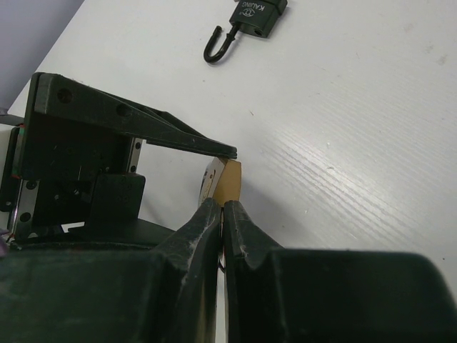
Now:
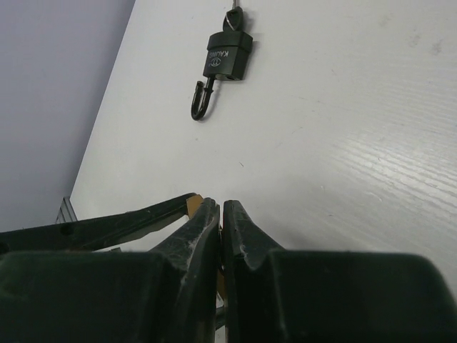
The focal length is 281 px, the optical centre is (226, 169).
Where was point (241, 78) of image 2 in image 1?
[267, 36]
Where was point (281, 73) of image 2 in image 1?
[308, 43]
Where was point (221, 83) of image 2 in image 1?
[242, 35]
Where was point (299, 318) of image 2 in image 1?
on the gripper
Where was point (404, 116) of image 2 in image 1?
[407, 104]
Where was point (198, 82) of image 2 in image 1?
[218, 27]
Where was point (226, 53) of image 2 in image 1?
[261, 7]
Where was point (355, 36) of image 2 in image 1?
[382, 32]
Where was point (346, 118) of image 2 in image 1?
[360, 94]
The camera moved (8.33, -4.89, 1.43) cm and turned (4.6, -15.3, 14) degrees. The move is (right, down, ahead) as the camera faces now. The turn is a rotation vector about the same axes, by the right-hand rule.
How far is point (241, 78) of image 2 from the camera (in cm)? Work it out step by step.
In image 1: (267, 36)
Lens distortion: small
Corrected for the turn = (267, 36) rotated by (-4.6, 15.3, -14) degrees = (312, 40)
Parallax in x = 312 - 241 = 71 px
Pixels from centre = 312 - 226 = 86 px
Depth = (focal length * move right - pixels from centre * move ahead) / parallax = (281 * 8.33 - 86 * 1.43) / 71 = (2340.73 - 122.98) / 71 = 2217.75 / 71 = 31.2 cm
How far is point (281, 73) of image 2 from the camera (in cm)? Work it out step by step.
In image 1: (308, 43)
Lens distortion: small
Corrected for the turn = (308, 43) rotated by (-4.6, 15.3, -14) degrees = (358, 31)
Parallax in x = 358 - 281 = 77 px
Pixels from centre = 358 - 226 = 132 px
Depth = (focal length * move right - pixels from centre * move ahead) / parallax = (281 * 8.33 - 132 * 1.43) / 77 = (2340.73 - 188.76) / 77 = 2151.97 / 77 = 27.9 cm
